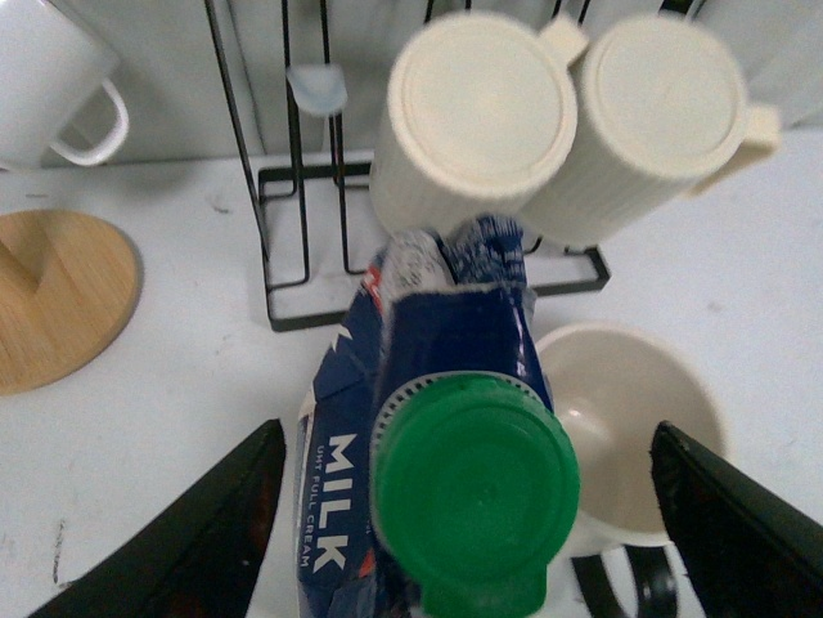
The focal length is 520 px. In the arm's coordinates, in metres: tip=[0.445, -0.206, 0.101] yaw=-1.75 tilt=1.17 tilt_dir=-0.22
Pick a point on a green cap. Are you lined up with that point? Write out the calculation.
Green cap: at (477, 482)
Spot straight below the gripper: (456, 425)
Offset right in the image ≈ -0.002 m
Offset up in the image ≈ -0.021 m
Image right, in the arm's axes = (cos(yaw), sin(yaw)) = (cos(-1.75), sin(-1.75)) = (-0.178, -0.984)
Image up, in the arm's axes = (-sin(yaw), cos(yaw)) = (0.984, -0.178)
Move = offset right × image right + offset up × image up = -0.002 × (-0.178, -0.984) + (-0.021) × (0.984, -0.178) = (-0.020, 0.006) m
New position = tip + move = (0.445, -0.206) + (-0.020, 0.006) = (0.425, -0.200) m
Length of the move = √((-0.020)² + 0.006²) = 0.021 m
Lined up (within 0.02 m)? 0.021 ≥ 0.02, so no
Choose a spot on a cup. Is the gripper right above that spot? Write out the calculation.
Cup: at (629, 406)
Spot straight below the gripper: (456, 425)
Offset right in the image ≈ 0.117 m
Offset up in the image ≈ 0.077 m
Image right, in the arm's axes = (cos(yaw), sin(yaw)) = (cos(-1.75), sin(-1.75)) = (-0.178, -0.984)
Image up, in the arm's axes = (-sin(yaw), cos(yaw)) = (0.984, -0.178)
Move = offset right × image right + offset up × image up = 0.117 × (-0.178, -0.984) + 0.077 × (0.984, -0.178) = (0.055, -0.129) m
New position = tip + move = (0.445, -0.206) + (0.055, -0.129) = (0.500, -0.335) m
Length of the move = √(0.055² + (-0.129)²) = 0.140 m
Lined up (within 0.02 m)? 0.140 ≥ 0.02, so no
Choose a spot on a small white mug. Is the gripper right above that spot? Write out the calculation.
Small white mug: at (45, 77)
Spot straight below the gripper: (456, 425)
Offset right in the image ≈ -0.155 m
Offset up in the image ≈ 0.157 m
Image right, in the arm's axes = (cos(yaw), sin(yaw)) = (cos(-1.75), sin(-1.75)) = (-0.178, -0.984)
Image up, in the arm's axes = (-sin(yaw), cos(yaw)) = (0.984, -0.178)
Move = offset right × image right + offset up × image up = -0.155 × (-0.178, -0.984) + 0.157 × (0.984, -0.178) = (0.182, 0.125) m
New position = tip + move = (0.445, -0.206) + (0.182, 0.125) = (0.627, -0.081) m
Length of the move = √(0.182² + 0.125²) = 0.221 m
Lined up (within 0.02 m)? 0.221 ≥ 0.02, so no
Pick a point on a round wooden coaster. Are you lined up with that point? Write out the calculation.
Round wooden coaster: at (59, 295)
Spot straight below the gripper: (456, 425)
Offset right in the image ≈ -0.194 m
Offset up in the image ≈ 0.140 m
Image right, in the arm's axes = (cos(yaw), sin(yaw)) = (cos(-1.75), sin(-1.75)) = (-0.178, -0.984)
Image up, in the arm's axes = (-sin(yaw), cos(yaw)) = (0.984, -0.178)
Move = offset right × image right + offset up × image up = -0.194 × (-0.178, -0.984) + 0.140 × (0.984, -0.178) = (0.172, 0.166) m
New position = tip + move = (0.445, -0.206) + (0.172, 0.166) = (0.617, -0.040) m
Length of the move = √(0.172² + 0.166²) = 0.239 m
Lined up (within 0.02 m)? 0.239 ≥ 0.02, so no
